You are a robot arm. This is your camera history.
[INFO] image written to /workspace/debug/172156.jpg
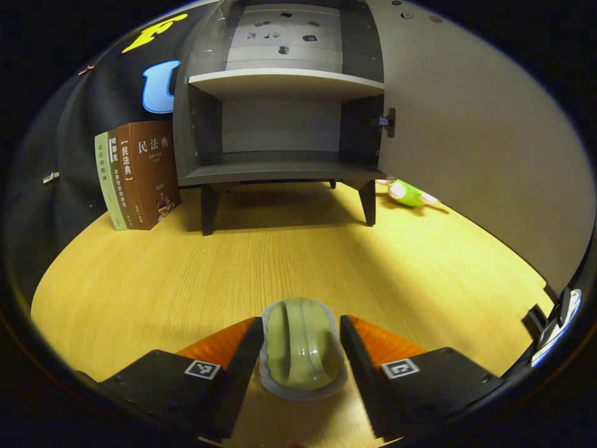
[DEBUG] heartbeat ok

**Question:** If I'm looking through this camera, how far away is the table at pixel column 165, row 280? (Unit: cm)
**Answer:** about 25 centimetres

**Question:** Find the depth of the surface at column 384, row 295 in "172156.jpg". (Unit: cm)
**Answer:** about 23 centimetres

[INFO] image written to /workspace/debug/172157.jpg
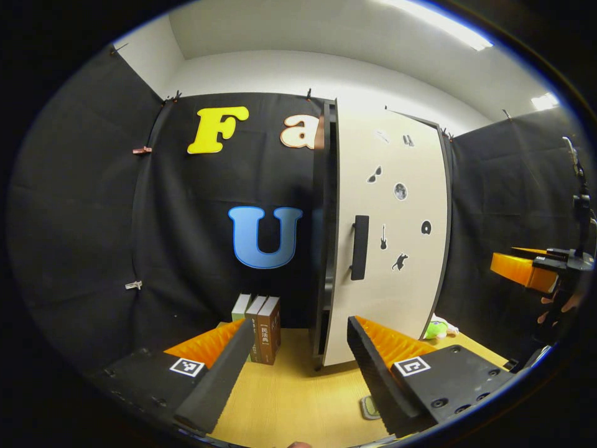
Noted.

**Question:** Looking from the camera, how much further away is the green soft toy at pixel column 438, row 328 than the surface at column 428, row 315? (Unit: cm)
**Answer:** about 11 centimetres

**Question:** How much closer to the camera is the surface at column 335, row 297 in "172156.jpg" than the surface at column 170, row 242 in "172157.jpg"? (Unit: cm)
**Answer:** 54 centimetres

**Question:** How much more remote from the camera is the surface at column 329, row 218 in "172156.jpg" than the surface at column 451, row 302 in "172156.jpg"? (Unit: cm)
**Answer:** about 22 centimetres

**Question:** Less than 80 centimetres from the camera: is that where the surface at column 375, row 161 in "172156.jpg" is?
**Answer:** yes

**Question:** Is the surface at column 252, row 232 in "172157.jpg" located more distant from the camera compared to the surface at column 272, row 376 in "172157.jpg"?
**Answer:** yes

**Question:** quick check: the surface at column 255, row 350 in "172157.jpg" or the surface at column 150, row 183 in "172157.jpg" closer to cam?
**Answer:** the surface at column 255, row 350 in "172157.jpg"

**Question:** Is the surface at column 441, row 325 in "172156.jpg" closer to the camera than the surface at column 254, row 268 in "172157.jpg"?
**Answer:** yes

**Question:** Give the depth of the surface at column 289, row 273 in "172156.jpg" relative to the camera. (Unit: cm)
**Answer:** about 27 centimetres

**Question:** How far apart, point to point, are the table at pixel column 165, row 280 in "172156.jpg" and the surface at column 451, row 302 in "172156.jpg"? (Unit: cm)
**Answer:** about 43 centimetres

